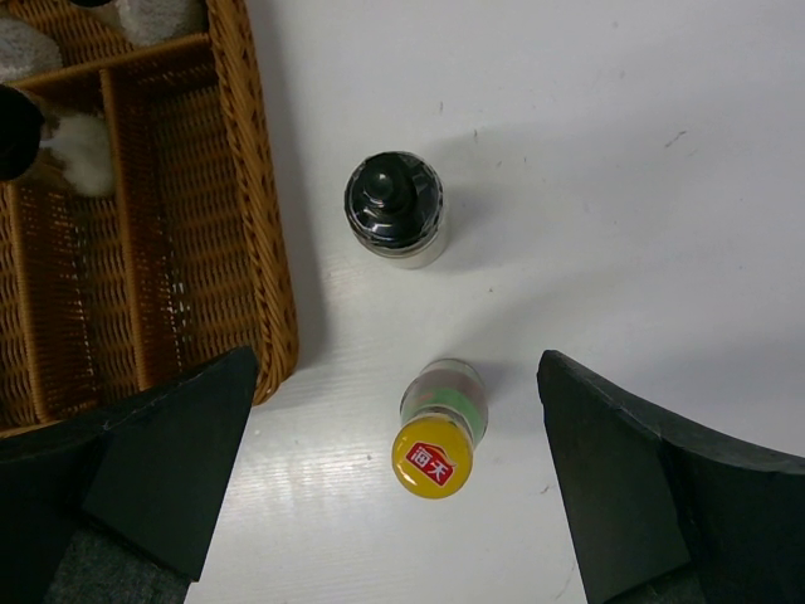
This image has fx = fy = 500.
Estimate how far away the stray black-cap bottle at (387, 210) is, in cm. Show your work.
Real span ≈ 5.8 cm
Edge pixels: (345, 210), (445, 210)
Span in pixels = 445 - 345 = 100 px
Distance from the camera = focal length · real span / span in pixels = 500 · 5.8 / 100 = 29.0 cm
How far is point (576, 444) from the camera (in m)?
0.11
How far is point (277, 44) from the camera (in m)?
0.41
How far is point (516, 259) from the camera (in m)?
0.38
